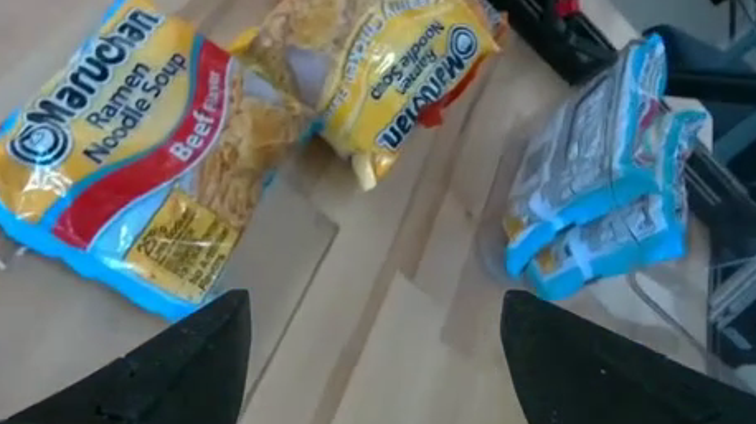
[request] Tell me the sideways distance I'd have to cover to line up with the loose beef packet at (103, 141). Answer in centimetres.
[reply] Left by 10.3 centimeters
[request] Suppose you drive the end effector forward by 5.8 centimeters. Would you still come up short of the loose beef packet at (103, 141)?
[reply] Yep
